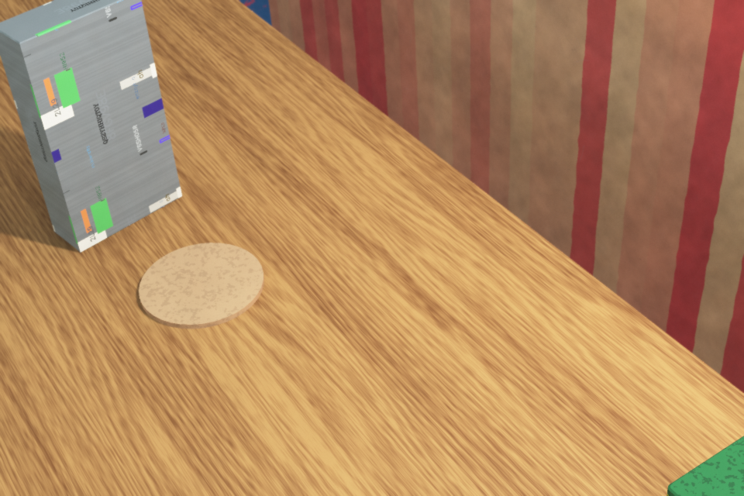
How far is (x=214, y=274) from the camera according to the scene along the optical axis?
0.791m

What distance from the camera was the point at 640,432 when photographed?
0.659 meters

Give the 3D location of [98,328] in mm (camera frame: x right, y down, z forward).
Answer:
(-187, 56, 759)

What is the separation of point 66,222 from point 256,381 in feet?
0.695

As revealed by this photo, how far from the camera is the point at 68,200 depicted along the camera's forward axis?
0.797 meters

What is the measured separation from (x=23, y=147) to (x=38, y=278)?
18.3cm

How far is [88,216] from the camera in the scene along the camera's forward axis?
2.678ft

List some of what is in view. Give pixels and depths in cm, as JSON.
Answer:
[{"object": "coaster", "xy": [201, 285], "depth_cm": 78.2}]

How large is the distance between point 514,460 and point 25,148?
1.714 feet

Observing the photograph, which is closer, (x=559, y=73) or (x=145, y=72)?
(x=145, y=72)

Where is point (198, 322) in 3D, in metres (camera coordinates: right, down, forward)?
(-0.118, 0.050, 0.753)

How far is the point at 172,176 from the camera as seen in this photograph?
0.857 m

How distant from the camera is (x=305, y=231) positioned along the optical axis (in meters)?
0.830

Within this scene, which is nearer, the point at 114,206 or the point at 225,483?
the point at 225,483

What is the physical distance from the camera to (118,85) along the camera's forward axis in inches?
30.90

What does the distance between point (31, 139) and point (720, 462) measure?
0.507 m

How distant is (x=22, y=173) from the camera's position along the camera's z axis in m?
0.912

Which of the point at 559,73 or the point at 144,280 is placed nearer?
the point at 144,280
